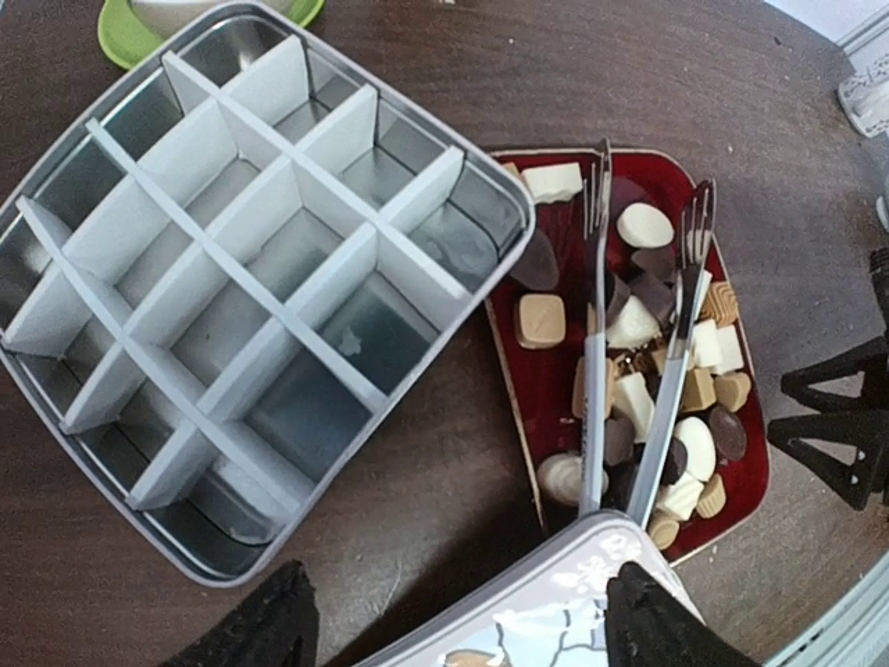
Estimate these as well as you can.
> Of the left or right border of the picture, which does the chocolate at (729, 437) sit away from?
a. right b. left
b.
> Moving the chocolate at (729, 437) which way, left or right, would make it less off-centre in the picture?
a. right b. left
b.
